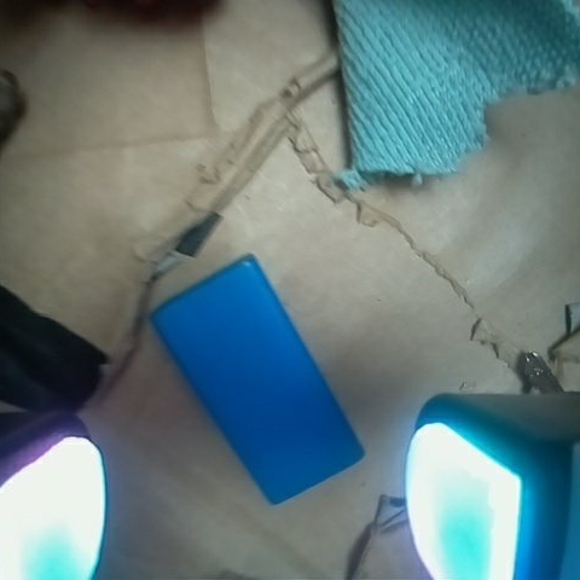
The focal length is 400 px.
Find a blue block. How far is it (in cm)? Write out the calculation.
Pixel: (235, 343)
Endpoints: (199, 282), (314, 484)
Size in pixels = sqrt((314 - 199)^2 + (484 - 282)^2) = 232 px
Physical size: about 6.1 cm
Depth = focal length * physical size / size in pixels = 400 * 6.1 / 232 = 10.5 cm
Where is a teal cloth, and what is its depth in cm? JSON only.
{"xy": [425, 63], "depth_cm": 8.7}
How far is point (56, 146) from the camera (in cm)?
10.5
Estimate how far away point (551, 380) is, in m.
0.113
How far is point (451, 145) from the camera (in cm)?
9.2
